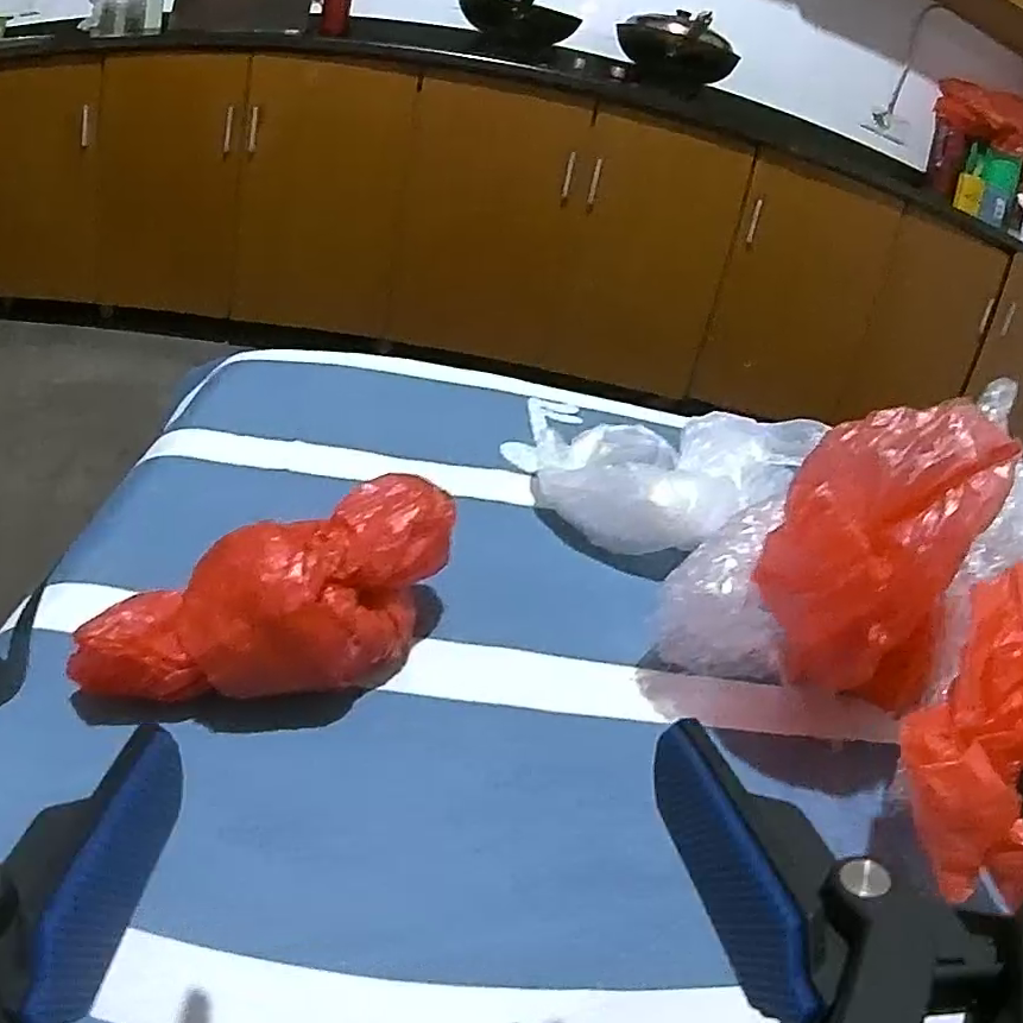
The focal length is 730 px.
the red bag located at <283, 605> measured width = 0.055 metres
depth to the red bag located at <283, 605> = 0.214 metres
